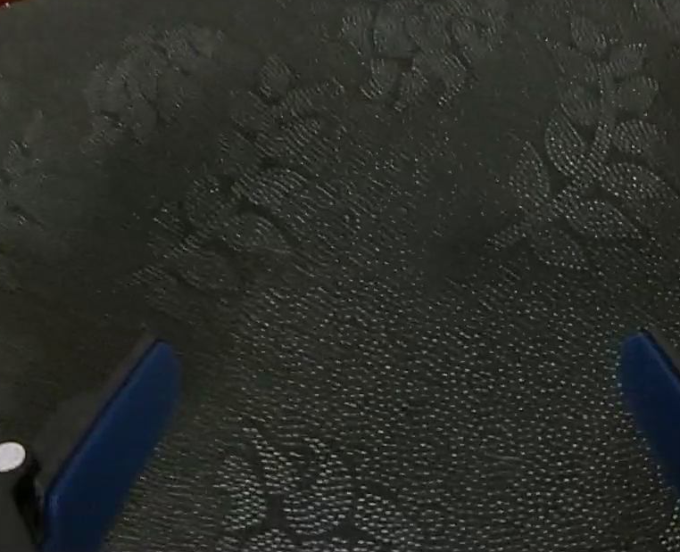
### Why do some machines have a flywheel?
A flywheel stores rotational energy and helps keep the machine's speed steady.

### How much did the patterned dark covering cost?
Can't tell from a photo.

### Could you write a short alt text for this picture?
A gripper's two blue fingers hover over a dark, dotted surface with a leafy pattern.

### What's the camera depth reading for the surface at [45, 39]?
34.4 centimeters.

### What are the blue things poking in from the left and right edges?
They look like the two fingers of a gripper.

